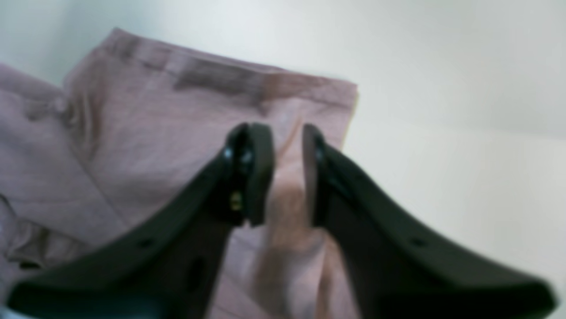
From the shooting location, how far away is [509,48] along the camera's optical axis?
0.512 feet

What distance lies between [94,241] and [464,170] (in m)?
0.232

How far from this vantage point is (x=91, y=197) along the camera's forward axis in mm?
145

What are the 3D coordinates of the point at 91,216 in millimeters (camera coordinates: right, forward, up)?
(-115, 143, -34)

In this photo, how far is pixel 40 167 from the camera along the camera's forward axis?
0.482 feet

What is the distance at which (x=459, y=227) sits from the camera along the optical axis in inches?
6.18

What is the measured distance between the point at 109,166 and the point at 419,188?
195 mm

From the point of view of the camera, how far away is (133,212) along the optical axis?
14.5 centimetres

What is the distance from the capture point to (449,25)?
0.158 m

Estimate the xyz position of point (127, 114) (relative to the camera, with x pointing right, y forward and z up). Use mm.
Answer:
(-98, 151, 28)

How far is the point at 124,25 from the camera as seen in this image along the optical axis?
0.165 m

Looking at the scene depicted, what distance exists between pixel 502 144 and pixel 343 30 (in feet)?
0.417

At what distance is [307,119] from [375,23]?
0.081 metres

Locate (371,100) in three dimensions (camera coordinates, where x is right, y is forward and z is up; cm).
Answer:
(5.7, 15.9, 3.9)

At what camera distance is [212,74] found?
0.150 m

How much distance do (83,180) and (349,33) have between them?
0.192 meters

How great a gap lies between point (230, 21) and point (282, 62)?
0.046 m

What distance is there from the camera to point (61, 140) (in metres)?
0.148
